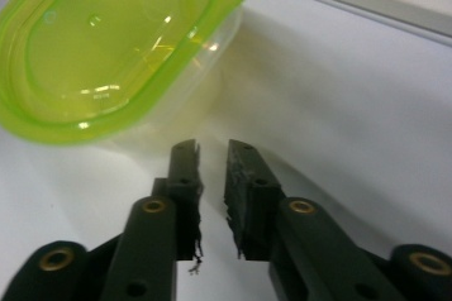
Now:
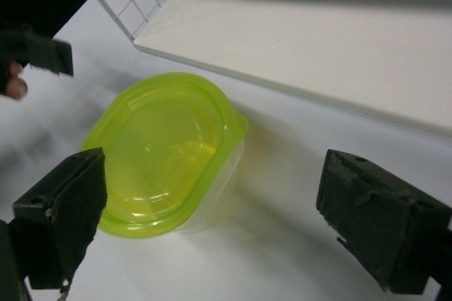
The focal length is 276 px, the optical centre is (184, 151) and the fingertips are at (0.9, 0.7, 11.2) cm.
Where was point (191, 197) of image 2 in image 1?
[146, 92]
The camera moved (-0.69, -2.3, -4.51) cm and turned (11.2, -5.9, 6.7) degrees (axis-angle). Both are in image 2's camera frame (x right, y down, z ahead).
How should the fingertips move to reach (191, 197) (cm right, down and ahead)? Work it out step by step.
Same point in image 1: (146, 92)
Lens distortion: small
Corrected for the turn = (146, 92) rotated by (-11.2, 5.9, -6.7) degrees = (172, 150)
Disparity in y = 150 - 197 = -47 px
Pixels from centre = 150 - 151 = -1 px
Depth = (focal length * move down - pixels from centre * move ahead) / disparity = (276 * (-2.3) - (-1) * (-4.51)) / (-47) = (-634.8 - 4.51) / (-47) = -639.31 / (-47) = 13.6 cm
Right of the camera = (x - centre x) * depth / focal length = (191 - 184) * 13.6 / 276 = 0.3 cm
Down from the camera = (y - centre y) * depth / focal length = (197 - 151) * 13.6 / 276 = 2.3 cm
Offset = (right, down, depth) - fingertips = (0.3, 2.3, 13.6) - (0.9, 0.7, 11.2) = (-0.6, 1.6, 2.4) cm
If I closed now, would that point be between the fingertips? no
